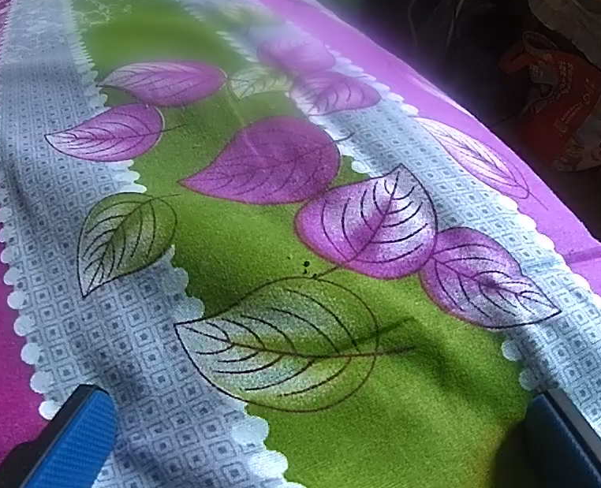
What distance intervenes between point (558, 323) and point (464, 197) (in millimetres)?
46

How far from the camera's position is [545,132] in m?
0.900

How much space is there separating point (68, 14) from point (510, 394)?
0.990 feet

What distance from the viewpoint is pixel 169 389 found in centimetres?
10.0

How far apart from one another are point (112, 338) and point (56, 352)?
0.049 feet

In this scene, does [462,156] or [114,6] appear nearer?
[462,156]

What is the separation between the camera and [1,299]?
0.370 ft

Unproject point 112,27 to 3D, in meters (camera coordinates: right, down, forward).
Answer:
(-0.099, -0.115, 0.225)

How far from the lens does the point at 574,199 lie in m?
0.857

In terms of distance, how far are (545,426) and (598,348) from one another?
0.036m

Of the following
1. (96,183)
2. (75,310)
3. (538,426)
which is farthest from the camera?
(96,183)

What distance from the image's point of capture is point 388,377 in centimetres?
10.2

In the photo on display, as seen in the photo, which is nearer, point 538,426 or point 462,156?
point 538,426

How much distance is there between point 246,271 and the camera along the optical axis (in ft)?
0.390

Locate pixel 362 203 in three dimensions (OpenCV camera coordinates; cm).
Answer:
(1.7, -1.1, 13.5)

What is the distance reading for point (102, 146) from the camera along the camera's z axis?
0.492 ft

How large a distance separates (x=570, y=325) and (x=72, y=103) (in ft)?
0.604

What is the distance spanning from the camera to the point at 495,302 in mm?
115

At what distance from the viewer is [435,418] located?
0.316 feet

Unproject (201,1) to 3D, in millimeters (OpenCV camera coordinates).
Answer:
(-55, -134, 243)

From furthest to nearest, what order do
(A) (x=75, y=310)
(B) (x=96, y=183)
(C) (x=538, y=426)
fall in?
(B) (x=96, y=183), (A) (x=75, y=310), (C) (x=538, y=426)

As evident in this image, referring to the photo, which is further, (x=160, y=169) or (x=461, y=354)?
(x=160, y=169)
